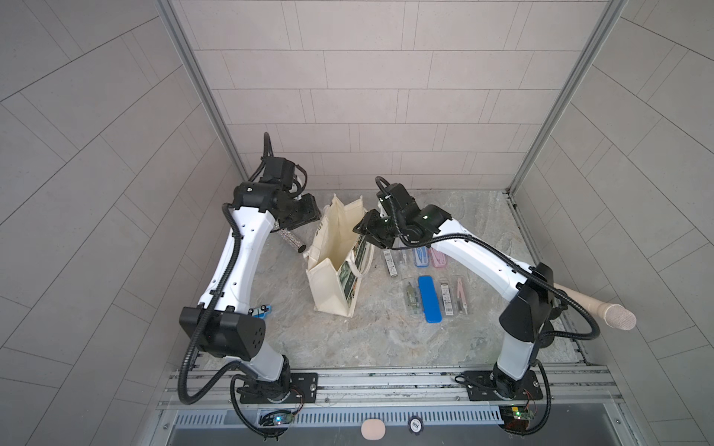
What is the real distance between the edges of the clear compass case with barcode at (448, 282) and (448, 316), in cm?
11.0
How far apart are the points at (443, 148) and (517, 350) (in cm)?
75.3
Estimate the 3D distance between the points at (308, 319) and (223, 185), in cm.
58.4
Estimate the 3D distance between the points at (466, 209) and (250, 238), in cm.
91.4
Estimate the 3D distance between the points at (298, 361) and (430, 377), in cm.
37.3
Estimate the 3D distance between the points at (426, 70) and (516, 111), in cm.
36.4
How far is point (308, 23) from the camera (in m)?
0.767
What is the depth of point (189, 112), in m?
0.839
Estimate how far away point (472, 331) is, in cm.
83.5
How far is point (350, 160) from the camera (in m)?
1.125
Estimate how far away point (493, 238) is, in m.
1.057
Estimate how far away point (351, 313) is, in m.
0.859
